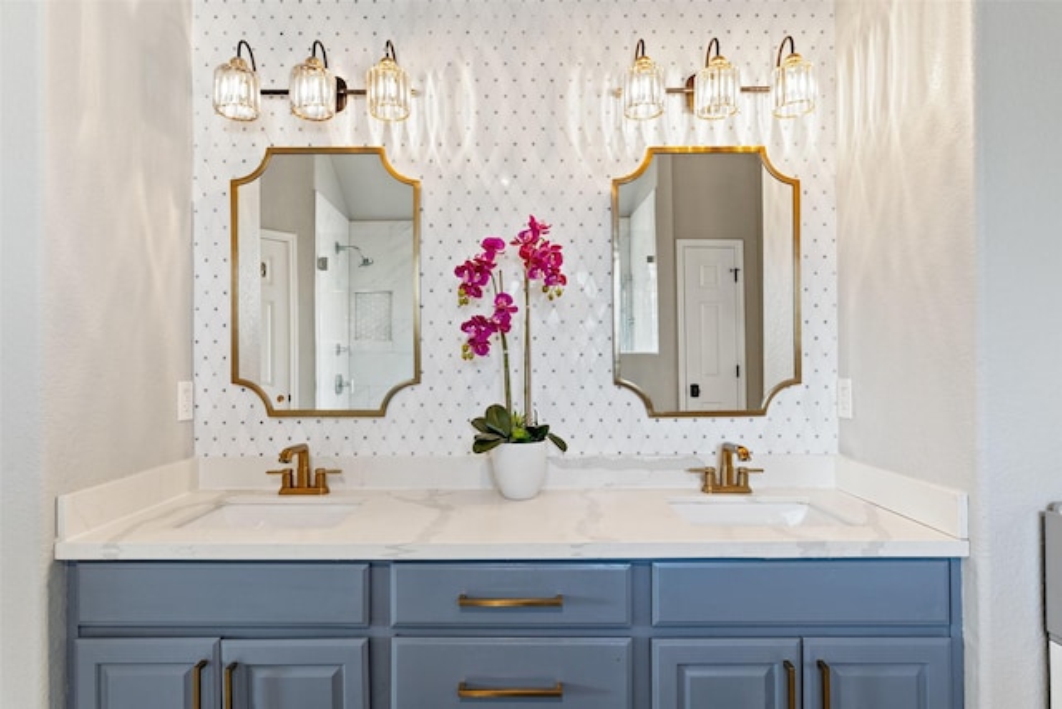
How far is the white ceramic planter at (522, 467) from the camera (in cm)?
191.1
